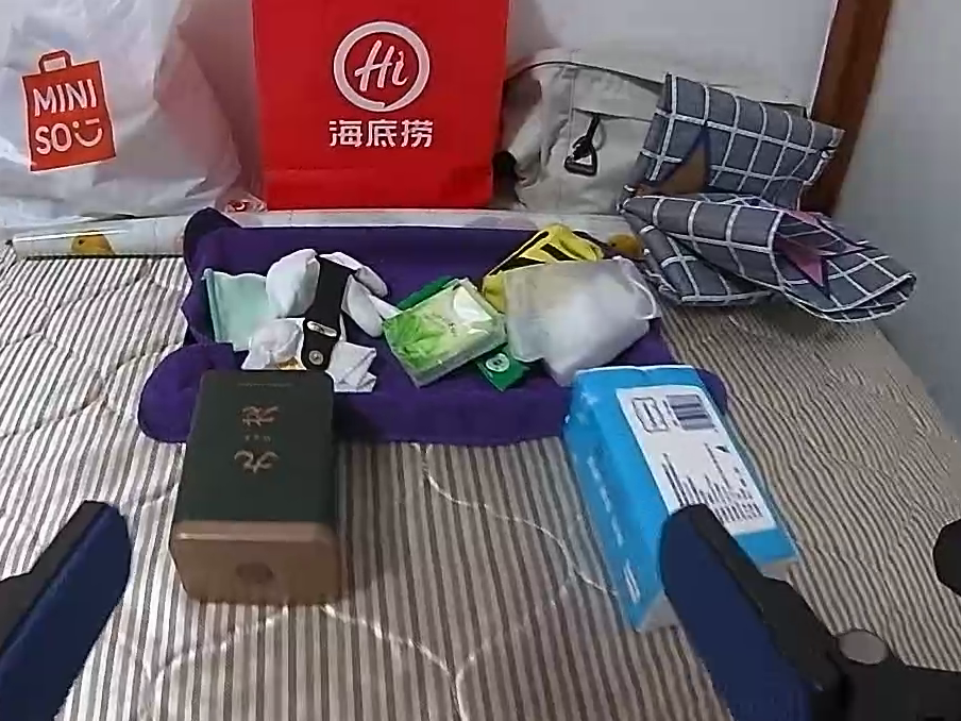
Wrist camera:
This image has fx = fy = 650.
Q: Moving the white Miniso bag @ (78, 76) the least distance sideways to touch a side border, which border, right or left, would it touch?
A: Left.
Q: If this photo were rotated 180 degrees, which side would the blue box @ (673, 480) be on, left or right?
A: Left.
